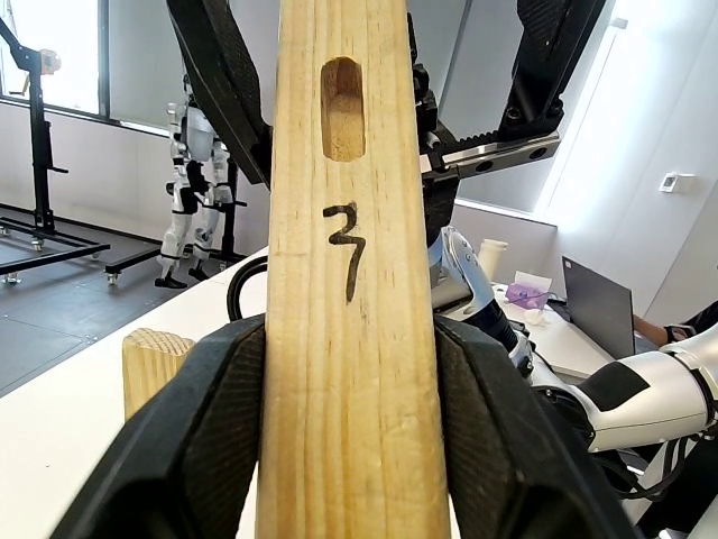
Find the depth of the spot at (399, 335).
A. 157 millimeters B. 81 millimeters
B

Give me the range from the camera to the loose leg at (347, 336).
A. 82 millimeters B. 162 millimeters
A

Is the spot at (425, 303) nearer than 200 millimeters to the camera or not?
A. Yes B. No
A

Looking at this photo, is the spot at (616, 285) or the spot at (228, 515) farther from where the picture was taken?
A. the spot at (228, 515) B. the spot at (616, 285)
B

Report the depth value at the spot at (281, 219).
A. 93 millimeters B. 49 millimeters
A

